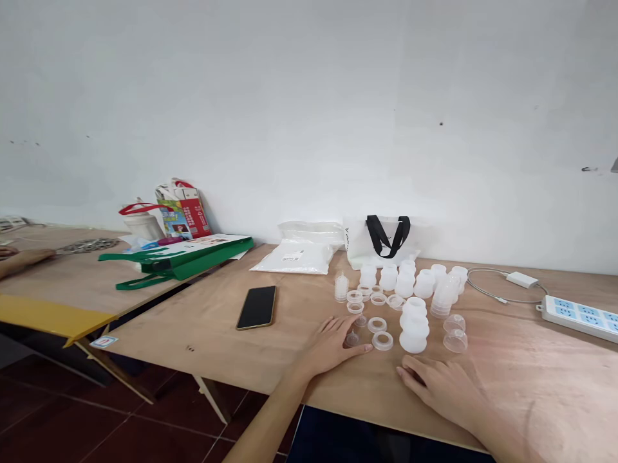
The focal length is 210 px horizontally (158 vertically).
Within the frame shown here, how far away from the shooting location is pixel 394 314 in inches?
18.61

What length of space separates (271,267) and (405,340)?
49.9 centimetres

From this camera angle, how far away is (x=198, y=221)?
1.010m

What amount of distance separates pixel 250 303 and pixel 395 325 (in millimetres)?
381

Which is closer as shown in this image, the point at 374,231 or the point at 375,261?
the point at 374,231

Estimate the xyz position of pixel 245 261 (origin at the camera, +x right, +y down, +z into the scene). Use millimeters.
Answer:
(-237, 155, 865)

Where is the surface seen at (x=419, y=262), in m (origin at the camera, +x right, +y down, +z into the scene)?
(0.435, 0.164, 0.740)

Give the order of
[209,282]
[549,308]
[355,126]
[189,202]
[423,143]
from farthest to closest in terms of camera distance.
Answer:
[189,202]
[209,282]
[355,126]
[423,143]
[549,308]

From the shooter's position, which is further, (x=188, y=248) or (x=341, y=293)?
(x=188, y=248)

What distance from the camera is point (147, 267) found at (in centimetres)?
88.1

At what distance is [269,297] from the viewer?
602mm

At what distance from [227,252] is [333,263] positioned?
425 millimetres

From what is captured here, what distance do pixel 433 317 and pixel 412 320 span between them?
6.39 inches

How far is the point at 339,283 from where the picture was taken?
0.545m

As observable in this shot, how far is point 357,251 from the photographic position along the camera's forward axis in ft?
2.237

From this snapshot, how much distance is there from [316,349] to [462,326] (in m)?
0.327

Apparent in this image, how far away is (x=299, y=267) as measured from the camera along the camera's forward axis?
27.77 inches

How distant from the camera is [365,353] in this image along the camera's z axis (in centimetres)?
39.2

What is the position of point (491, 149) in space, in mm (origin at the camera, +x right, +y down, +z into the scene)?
(526, -316, 506)

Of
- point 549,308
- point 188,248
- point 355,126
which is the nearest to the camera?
point 549,308

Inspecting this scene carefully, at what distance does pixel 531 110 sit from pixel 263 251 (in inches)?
41.08

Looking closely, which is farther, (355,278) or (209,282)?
(209,282)

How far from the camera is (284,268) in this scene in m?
0.725
